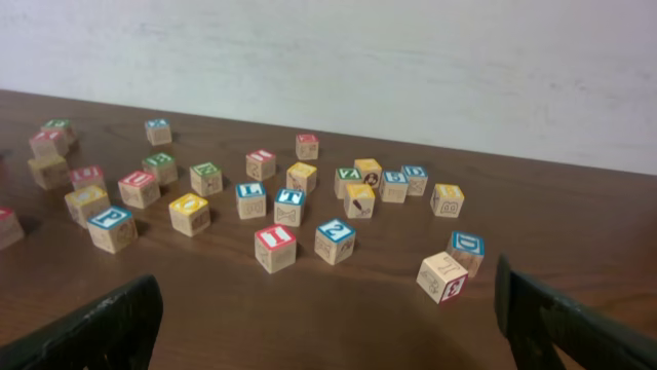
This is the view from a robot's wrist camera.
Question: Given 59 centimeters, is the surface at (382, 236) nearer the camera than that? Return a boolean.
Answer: true

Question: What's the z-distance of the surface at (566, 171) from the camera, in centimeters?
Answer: about 57.4 centimeters

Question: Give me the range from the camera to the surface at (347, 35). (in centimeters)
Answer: about 53.9 centimeters

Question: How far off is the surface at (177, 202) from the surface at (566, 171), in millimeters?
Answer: about 618 millimeters

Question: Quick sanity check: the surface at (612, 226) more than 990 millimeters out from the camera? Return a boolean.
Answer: false

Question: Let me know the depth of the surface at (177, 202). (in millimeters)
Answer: about 350 millimeters

